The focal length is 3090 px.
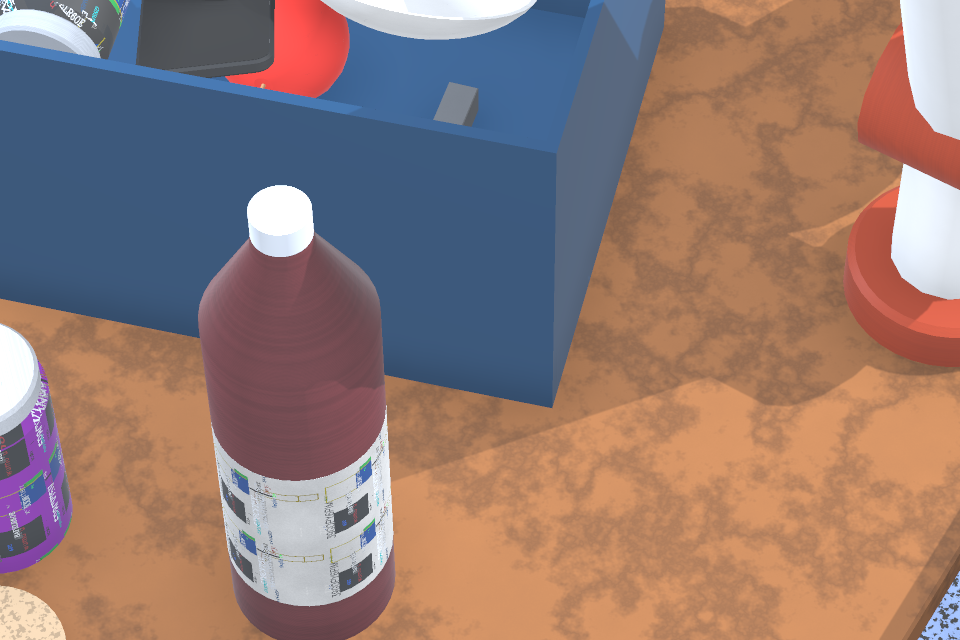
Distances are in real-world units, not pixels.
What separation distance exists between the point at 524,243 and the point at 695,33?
0.334 m

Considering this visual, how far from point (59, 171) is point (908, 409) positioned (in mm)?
490

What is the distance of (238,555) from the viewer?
63.27 inches

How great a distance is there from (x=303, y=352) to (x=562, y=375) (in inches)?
12.84

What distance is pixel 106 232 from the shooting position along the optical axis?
171.3cm

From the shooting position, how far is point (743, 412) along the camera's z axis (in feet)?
5.693

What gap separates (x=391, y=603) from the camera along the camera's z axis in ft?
5.448

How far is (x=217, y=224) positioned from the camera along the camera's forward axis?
5.516 feet

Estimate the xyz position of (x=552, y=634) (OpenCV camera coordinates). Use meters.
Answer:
(0.039, 0.168, 1.648)

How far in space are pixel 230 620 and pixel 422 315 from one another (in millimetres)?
198

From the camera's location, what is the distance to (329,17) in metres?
1.827

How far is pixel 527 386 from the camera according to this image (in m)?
1.728

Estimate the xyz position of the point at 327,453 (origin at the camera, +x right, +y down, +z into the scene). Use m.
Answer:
(-0.074, 0.065, 1.509)

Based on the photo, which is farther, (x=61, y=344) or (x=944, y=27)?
(x=61, y=344)

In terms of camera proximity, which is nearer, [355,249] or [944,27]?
[944,27]

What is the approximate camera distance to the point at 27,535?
1648 mm

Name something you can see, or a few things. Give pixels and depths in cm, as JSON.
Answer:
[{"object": "bottle", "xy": [299, 427], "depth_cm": 148.6}]

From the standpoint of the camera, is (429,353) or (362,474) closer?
(362,474)
